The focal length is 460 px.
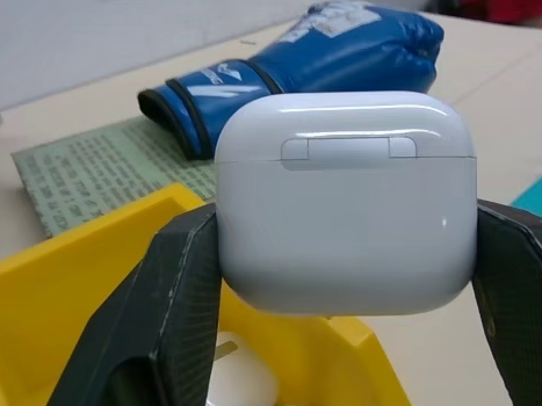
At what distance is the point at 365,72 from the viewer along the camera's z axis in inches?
15.33

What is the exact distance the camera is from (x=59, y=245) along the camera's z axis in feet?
0.716

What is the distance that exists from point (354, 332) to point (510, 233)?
91 millimetres

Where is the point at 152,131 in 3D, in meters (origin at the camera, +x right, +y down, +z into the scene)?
(-0.105, -0.063, 0.410)

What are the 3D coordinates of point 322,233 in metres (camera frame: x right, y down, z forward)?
(0.009, 0.006, 0.087)

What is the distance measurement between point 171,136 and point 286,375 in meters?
0.260

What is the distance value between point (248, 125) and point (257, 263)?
2.7cm

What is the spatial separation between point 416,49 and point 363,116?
365 millimetres

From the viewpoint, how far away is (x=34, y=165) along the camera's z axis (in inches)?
14.45

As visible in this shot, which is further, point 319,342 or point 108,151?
point 108,151

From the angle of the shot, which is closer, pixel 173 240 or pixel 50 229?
pixel 173 240

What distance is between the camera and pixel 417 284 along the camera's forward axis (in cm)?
8.6

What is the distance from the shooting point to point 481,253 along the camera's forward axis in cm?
8.9

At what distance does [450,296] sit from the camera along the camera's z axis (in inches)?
3.46

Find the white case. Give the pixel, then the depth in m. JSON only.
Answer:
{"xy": [346, 200], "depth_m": 0.086}

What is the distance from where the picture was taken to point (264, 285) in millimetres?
91

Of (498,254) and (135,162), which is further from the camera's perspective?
(135,162)

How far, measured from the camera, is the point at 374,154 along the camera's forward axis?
86 millimetres
